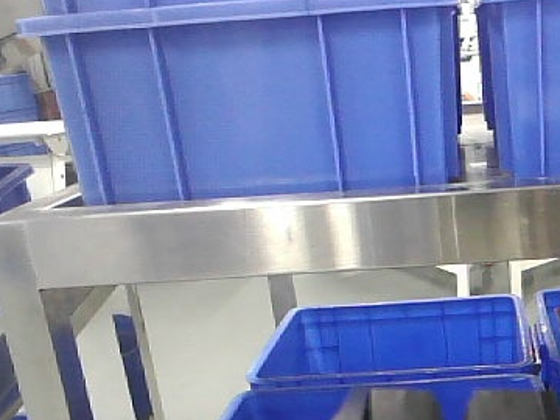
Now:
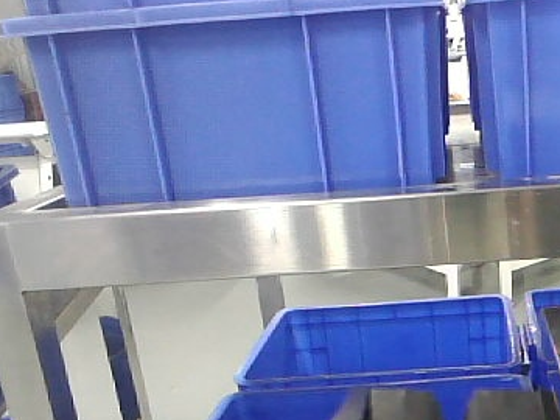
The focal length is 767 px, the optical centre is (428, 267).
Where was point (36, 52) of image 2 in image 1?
[53, 51]
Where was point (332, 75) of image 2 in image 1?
[346, 74]
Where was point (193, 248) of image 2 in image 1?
[208, 246]
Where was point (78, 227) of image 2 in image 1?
[94, 226]
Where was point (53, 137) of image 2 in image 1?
[70, 136]
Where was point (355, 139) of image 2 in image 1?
[369, 138]
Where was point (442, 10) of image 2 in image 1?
[456, 9]
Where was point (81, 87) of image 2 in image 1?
[98, 87]
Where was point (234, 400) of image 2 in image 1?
[246, 398]
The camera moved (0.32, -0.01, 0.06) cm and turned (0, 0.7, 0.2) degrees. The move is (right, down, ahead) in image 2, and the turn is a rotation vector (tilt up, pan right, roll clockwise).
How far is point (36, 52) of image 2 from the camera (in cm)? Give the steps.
Match in image 1: (53, 51)
Lens distortion: small
Corrected for the turn = (53, 51) rotated by (0, -0.7, -0.2) degrees = (41, 51)
Disparity in x = 41 - 36 = 5 px, too small to triangulate
Depth ≈ 62.3 cm
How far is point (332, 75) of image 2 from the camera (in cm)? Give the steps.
Match in image 1: (346, 74)
Lens distortion: small
Corrected for the turn = (346, 74) rotated by (0, -0.7, -0.2) degrees = (336, 74)
Disparity in x = 336 - 332 = 4 px, too small to triangulate
Depth ≈ 62.5 cm
